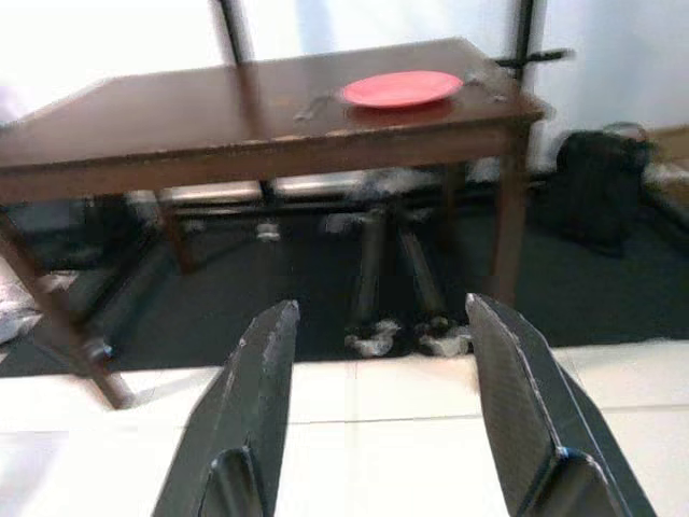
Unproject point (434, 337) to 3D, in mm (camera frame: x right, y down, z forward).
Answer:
(212, 202, 1086)

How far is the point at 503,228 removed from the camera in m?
0.750

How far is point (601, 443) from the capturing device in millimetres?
67

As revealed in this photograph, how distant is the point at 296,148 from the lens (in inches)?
26.25

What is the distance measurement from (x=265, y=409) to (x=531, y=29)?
1.415m

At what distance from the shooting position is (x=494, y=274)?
2.635 feet

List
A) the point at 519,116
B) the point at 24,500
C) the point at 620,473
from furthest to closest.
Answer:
1. the point at 24,500
2. the point at 519,116
3. the point at 620,473

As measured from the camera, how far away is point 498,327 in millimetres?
91

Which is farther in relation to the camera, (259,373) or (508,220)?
(508,220)

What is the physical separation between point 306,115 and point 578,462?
0.736 meters

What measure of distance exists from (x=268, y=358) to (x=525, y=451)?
0.048 m

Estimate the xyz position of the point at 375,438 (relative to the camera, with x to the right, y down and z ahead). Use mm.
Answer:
(56, 393, 937)

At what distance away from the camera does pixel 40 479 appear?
981 mm

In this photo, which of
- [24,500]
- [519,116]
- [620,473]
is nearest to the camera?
[620,473]

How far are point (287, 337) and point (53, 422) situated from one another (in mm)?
1325

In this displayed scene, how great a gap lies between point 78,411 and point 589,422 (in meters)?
1.351

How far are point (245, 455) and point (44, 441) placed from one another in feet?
4.323

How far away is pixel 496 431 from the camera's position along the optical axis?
9.0 cm

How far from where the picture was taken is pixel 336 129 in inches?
26.35

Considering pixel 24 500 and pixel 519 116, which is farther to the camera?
pixel 24 500

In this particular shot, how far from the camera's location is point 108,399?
3.497ft

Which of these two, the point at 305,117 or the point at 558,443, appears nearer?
the point at 558,443

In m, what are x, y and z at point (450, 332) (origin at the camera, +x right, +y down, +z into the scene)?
(0.252, 0.188, 1.086)
